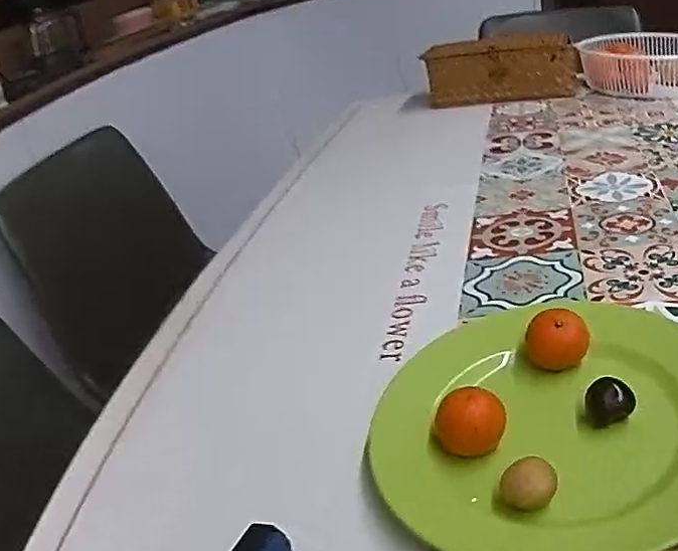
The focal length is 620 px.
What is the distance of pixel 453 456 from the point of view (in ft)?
1.09

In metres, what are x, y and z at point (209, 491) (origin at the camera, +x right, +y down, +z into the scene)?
(-0.089, 0.134, 0.379)

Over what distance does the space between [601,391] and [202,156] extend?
139.3 centimetres

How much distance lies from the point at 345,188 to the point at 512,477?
0.56 meters

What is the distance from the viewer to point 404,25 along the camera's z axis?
1907 mm

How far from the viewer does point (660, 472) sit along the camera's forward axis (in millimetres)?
277

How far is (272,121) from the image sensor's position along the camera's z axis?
6.442 ft

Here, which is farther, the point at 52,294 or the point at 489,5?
the point at 489,5

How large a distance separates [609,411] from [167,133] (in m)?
1.32

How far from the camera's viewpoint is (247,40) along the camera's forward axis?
6.029 ft

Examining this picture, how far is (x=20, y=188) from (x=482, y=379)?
0.89 meters

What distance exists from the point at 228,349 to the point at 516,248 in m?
0.27

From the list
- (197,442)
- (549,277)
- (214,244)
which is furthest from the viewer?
(214,244)

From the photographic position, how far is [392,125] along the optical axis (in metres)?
1.02

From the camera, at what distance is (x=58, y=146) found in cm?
109.4

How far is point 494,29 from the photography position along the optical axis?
1.24 metres

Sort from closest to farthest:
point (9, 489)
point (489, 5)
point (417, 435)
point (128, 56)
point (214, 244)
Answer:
point (417, 435) → point (9, 489) → point (128, 56) → point (214, 244) → point (489, 5)

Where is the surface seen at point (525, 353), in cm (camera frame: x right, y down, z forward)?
(12.2, 5.1, 39.0)

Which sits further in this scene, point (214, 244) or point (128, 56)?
point (214, 244)

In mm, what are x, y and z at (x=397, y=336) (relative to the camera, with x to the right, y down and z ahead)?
(45, 46, 469)

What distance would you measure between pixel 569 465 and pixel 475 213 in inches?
14.30

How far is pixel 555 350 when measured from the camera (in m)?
0.36

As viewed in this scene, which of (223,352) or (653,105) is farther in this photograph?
(653,105)
